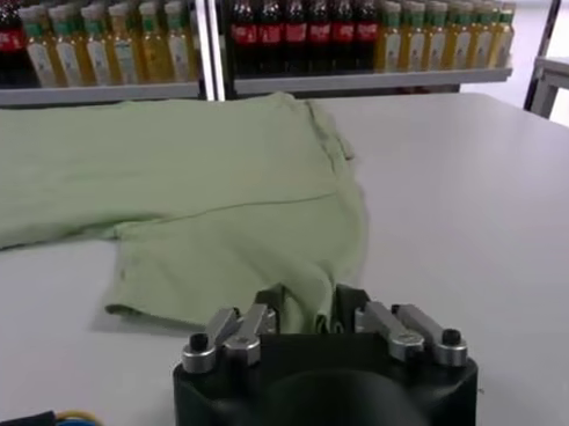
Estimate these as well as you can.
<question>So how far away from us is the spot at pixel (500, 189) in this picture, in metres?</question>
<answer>0.326</answer>
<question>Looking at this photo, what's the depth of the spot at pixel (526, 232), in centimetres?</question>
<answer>27.5</answer>
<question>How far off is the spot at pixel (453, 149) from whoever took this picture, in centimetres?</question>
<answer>39.1</answer>
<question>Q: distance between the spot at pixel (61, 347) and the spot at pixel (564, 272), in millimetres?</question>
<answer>301</answer>
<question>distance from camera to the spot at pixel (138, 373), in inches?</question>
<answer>7.3</answer>
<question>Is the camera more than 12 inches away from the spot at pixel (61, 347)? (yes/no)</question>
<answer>No</answer>
